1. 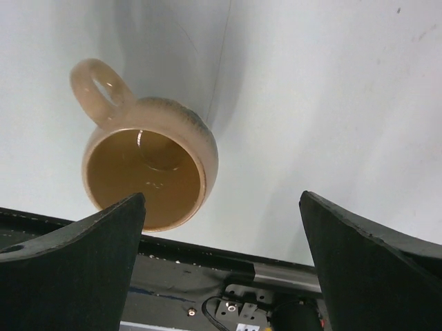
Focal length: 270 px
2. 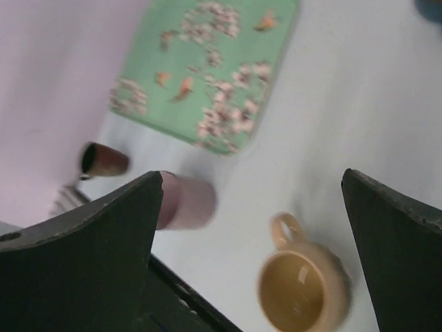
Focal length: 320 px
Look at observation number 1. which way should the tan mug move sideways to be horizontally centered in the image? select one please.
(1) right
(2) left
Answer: 1
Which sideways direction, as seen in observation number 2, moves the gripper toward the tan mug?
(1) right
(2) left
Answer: 1
